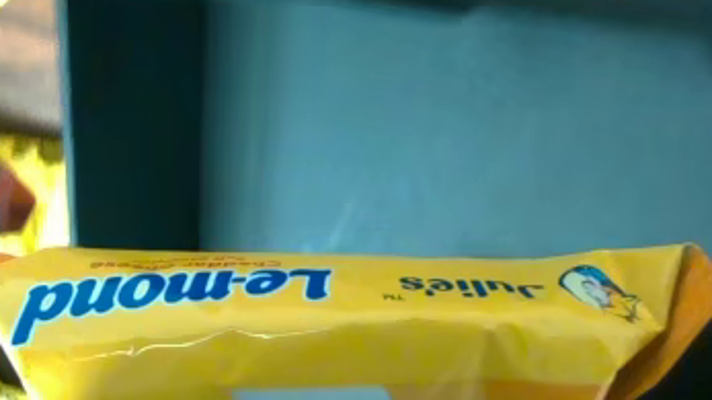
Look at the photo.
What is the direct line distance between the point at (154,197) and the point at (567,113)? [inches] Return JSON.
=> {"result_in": 4.6}
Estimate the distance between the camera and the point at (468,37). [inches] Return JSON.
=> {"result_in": 7.5}
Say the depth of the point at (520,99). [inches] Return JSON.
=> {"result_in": 7.6}
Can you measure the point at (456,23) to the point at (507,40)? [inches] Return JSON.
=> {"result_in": 0.6}
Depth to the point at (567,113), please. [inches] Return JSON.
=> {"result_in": 7.6}
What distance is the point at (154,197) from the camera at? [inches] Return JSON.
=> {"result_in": 7.0}
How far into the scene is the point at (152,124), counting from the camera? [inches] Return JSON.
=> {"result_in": 6.7}
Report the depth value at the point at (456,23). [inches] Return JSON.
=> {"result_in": 7.5}
